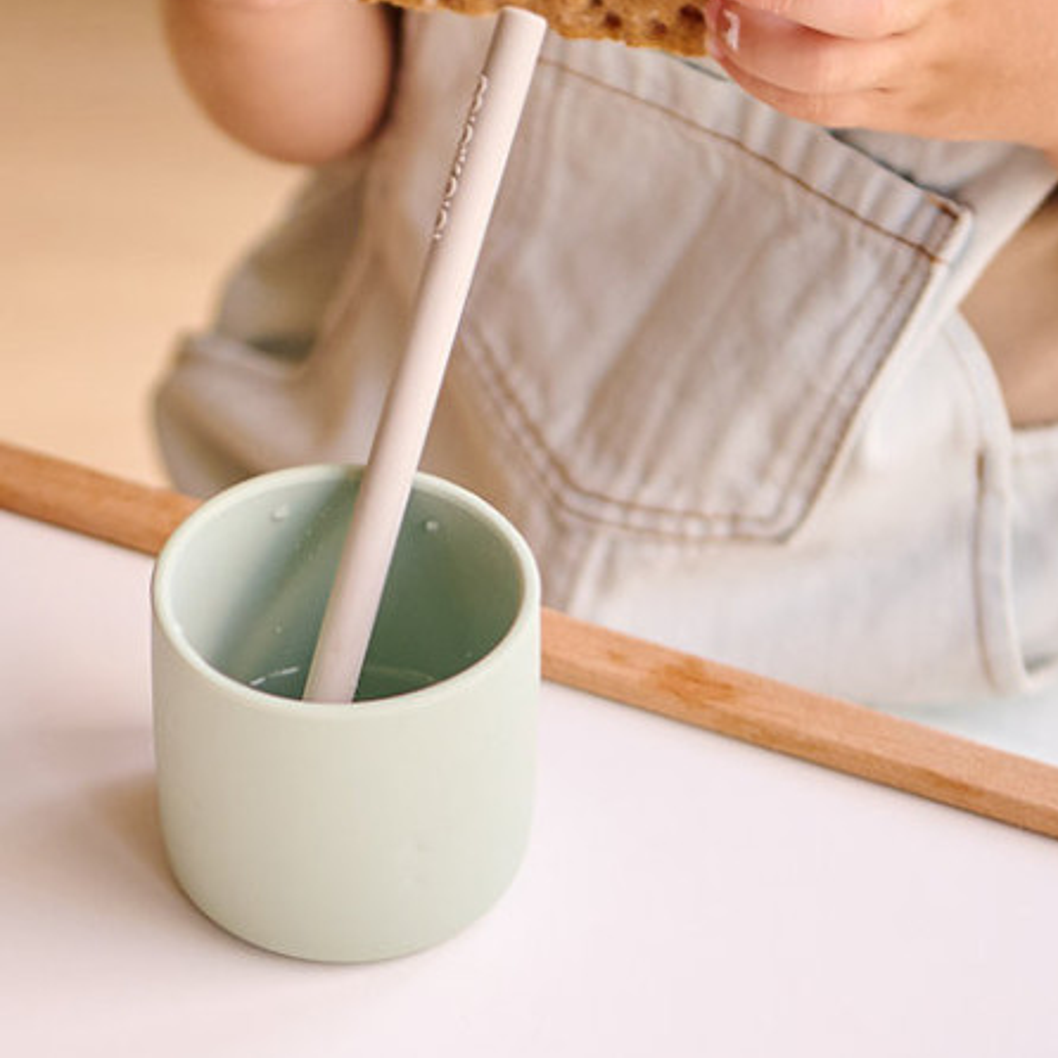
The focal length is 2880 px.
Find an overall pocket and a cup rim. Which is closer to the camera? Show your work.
Overall pocket: pixel (686, 302), depth ~ 72.7 cm
Cup rim: pixel (330, 705), depth ~ 47.2 cm
Compare the depths: 47.2 < 72.7
Closer: cup rim
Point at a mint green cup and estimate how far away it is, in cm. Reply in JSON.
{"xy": [366, 765], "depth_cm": 47.6}
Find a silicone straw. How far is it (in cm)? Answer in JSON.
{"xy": [423, 354], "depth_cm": 49.5}
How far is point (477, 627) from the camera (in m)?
0.517
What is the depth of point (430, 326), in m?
0.495
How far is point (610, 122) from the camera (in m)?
0.721
